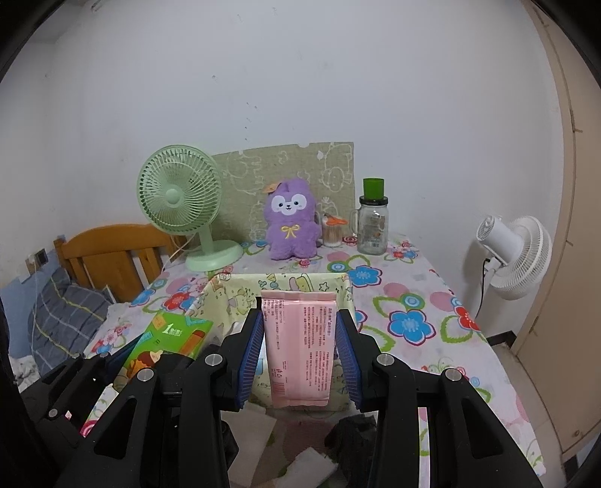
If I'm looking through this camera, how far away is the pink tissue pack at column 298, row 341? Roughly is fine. around 12 centimeters
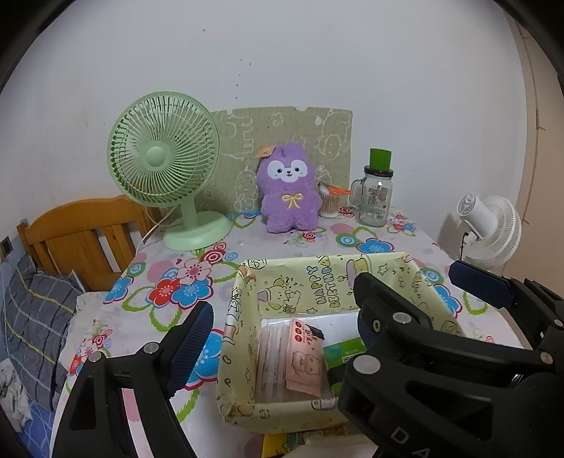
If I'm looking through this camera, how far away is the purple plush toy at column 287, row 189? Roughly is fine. around 45 centimeters
